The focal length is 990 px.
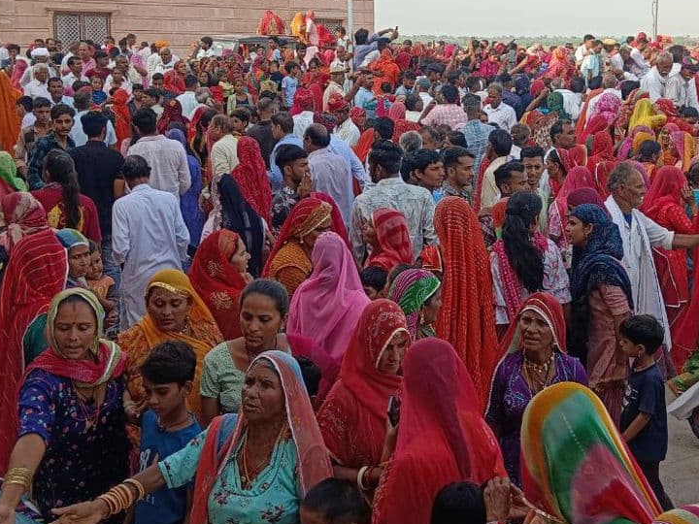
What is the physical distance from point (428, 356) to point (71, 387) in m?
1.29

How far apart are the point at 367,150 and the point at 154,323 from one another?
18.0 feet

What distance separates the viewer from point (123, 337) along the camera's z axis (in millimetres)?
4268

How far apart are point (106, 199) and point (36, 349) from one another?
3497 millimetres

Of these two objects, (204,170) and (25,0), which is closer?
(204,170)

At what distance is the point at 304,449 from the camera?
3.03m

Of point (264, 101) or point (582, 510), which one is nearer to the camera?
point (582, 510)

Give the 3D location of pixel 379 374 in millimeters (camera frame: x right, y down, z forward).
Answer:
(106, 389, 3486)

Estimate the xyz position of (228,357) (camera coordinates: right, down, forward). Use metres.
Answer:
(-0.45, 0.36, 3.79)

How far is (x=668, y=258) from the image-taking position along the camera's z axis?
6.67 metres

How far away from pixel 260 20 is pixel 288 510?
82.2 feet

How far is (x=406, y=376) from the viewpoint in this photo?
3.06 m

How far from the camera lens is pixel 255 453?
10.2 ft

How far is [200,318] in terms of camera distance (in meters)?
4.36

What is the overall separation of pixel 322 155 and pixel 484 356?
10.6 ft

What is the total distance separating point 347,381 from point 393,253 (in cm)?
202

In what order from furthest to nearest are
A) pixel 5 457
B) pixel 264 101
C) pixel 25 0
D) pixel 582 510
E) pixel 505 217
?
pixel 25 0, pixel 264 101, pixel 505 217, pixel 5 457, pixel 582 510

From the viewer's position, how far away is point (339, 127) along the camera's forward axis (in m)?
9.96

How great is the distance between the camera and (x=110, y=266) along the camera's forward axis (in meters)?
7.50

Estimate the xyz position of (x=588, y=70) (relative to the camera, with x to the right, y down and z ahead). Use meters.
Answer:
(3.75, -3.00, 15.07)

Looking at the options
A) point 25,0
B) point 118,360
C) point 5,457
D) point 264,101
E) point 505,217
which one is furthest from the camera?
point 25,0

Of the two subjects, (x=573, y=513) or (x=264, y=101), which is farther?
(x=264, y=101)

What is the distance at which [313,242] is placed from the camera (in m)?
5.11
